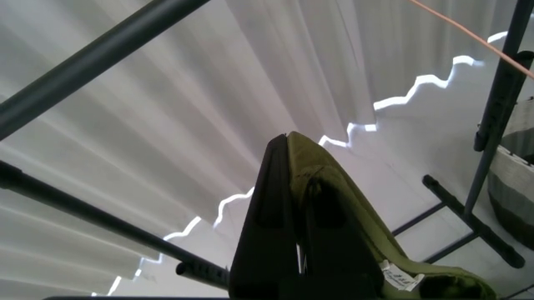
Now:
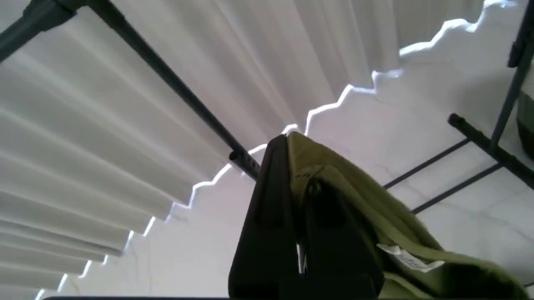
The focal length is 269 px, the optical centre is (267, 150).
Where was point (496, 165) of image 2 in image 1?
[471, 234]
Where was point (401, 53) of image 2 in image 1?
[376, 107]
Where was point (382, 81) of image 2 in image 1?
[358, 134]
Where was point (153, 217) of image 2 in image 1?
[119, 276]
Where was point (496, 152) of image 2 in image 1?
[470, 219]
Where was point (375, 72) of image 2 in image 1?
[351, 125]
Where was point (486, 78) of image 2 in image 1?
[459, 138]
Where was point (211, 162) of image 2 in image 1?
[182, 216]
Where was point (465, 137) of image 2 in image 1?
[440, 201]
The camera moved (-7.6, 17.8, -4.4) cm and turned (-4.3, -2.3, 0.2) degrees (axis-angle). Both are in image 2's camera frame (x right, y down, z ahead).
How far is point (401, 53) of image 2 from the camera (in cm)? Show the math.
Match in image 1: (376, 107)
Lens distortion: small
With the camera's turn undone = (376, 107) rotated by (4.3, 2.3, -0.2) degrees = (390, 85)
Disparity in y = 85 - 53 = 32 px
Pixels from centre = 85 - 150 = -65 px
Depth = (focal length * move down - pixels from centre * move ahead) / disparity = (269 * 17.8 - (-65) * (-4.4)) / 32 = (4788.2 - 286) / 32 = 4502.2 / 32 = 140.7 cm
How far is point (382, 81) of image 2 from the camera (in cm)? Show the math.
Match in image 1: (358, 134)
Lens distortion: small
With the camera's turn undone = (358, 134) rotated by (4.3, 2.3, -0.2) degrees = (371, 113)
Disparity in y = 113 - 81 = 32 px
Pixels from centre = 113 - 150 = -37 px
Depth = (focal length * move down - pixels from centre * move ahead) / disparity = (269 * 17.8 - (-37) * (-4.4)) / 32 = (4788.2 - 162.8) / 32 = 4625.4 / 32 = 144.5 cm
